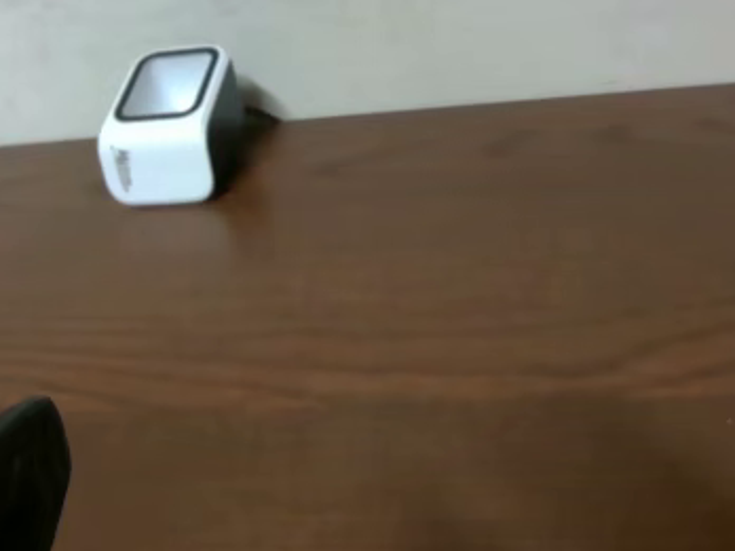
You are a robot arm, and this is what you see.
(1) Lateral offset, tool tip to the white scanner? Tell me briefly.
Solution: Maybe 16.7 cm to the left.
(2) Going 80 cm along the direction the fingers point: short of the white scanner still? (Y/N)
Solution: N
